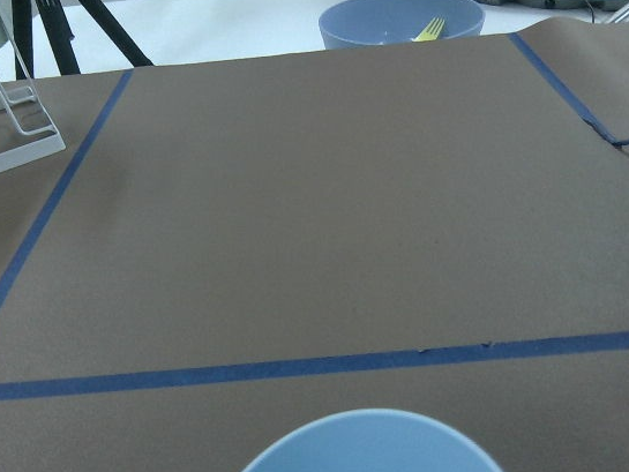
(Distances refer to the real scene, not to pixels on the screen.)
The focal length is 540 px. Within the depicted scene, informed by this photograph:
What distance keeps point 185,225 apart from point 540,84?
0.32 metres

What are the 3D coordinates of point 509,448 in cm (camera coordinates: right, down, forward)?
(7.9, 8.7, 21.6)

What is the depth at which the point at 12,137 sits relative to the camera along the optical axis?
0.46 meters

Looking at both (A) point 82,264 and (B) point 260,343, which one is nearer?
(B) point 260,343

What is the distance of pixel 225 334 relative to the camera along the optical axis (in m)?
0.28

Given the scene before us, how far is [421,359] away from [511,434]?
51mm

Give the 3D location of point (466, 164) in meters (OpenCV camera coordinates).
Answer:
(0.107, -0.050, 0.378)

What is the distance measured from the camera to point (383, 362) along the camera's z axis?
254 mm

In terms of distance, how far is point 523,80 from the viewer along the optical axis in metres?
0.47

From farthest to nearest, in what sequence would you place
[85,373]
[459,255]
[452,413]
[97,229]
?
[97,229] > [459,255] > [85,373] > [452,413]

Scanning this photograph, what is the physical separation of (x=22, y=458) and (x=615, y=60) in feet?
1.76

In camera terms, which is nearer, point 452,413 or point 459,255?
point 452,413

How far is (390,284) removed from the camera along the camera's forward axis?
0.29 metres

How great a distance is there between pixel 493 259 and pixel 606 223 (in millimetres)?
76

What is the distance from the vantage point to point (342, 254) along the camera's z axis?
31.6 cm

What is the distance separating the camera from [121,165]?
0.42 meters

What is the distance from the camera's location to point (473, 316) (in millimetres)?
270

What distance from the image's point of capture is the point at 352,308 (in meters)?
0.28

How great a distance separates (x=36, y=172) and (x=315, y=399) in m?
0.31

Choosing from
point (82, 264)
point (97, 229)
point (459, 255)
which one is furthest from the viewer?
point (97, 229)

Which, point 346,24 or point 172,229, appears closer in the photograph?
point 172,229

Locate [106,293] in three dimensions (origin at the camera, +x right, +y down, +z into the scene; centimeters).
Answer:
(-11.9, 3.3, 30.8)

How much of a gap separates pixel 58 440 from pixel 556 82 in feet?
1.48
